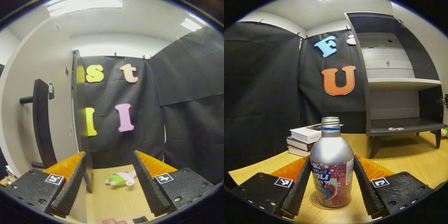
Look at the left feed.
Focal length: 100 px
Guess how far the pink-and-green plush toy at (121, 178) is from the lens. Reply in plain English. The pink-and-green plush toy at (121, 178) lies at roughly 53.9 cm from the camera.
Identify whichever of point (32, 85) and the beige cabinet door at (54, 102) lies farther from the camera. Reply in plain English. In this photo, of point (32, 85) and the beige cabinet door at (54, 102), the more distant one is the beige cabinet door at (54, 102).
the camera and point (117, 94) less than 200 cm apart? yes
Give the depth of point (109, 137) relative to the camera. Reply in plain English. The distance from the camera to point (109, 137) is 95.1 cm.
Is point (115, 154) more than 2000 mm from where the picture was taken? no
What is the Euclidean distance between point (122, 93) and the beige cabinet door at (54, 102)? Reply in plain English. The beige cabinet door at (54, 102) lies at a distance from point (122, 93) of about 83.1 cm.
